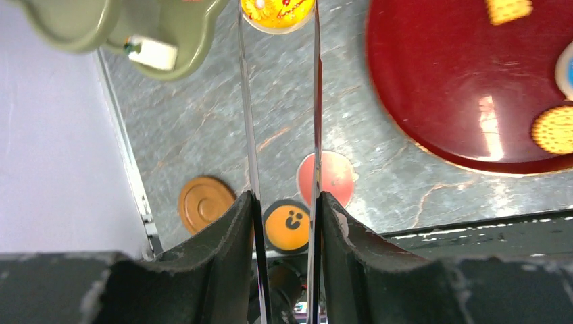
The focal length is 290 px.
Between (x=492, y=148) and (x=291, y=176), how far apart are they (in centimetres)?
24.4

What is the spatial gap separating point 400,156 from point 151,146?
1.284ft

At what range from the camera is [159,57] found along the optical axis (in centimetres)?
42.0

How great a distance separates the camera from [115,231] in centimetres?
53.7

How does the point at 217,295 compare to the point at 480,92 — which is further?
the point at 480,92

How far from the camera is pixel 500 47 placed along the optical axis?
1.004ft

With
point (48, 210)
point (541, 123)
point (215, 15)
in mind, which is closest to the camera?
point (541, 123)

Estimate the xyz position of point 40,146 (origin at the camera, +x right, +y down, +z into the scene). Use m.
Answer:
(-0.392, -0.025, 0.453)

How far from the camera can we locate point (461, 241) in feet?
1.15

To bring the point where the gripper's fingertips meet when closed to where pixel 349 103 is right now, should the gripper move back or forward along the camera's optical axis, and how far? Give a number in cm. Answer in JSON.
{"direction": "forward", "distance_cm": 22.2}

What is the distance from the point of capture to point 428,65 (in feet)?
1.09

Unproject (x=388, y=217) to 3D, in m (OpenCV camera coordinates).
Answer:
(0.126, 0.070, 0.377)

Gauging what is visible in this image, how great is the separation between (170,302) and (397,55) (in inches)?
14.12

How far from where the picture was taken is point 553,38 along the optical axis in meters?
0.29

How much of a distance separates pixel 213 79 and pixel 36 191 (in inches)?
12.43

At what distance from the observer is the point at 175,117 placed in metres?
0.46

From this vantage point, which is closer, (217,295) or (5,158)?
(217,295)

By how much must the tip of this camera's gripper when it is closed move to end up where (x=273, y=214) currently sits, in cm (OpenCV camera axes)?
(-2.4, 5.8, 28.1)

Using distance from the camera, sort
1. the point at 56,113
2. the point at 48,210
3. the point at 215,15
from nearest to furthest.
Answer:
the point at 215,15, the point at 48,210, the point at 56,113

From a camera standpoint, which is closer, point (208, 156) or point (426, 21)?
point (426, 21)

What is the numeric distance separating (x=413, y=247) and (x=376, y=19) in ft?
0.92

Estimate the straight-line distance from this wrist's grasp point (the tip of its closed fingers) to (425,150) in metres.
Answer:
0.24

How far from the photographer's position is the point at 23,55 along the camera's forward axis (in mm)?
459

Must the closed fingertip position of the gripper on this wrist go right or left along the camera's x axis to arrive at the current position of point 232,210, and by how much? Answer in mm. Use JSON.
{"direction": "left", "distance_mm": 21}

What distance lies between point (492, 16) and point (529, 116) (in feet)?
0.37

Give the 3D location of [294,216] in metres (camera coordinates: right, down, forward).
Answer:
(0.006, 0.077, 0.419)

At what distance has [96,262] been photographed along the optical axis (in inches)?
1.34
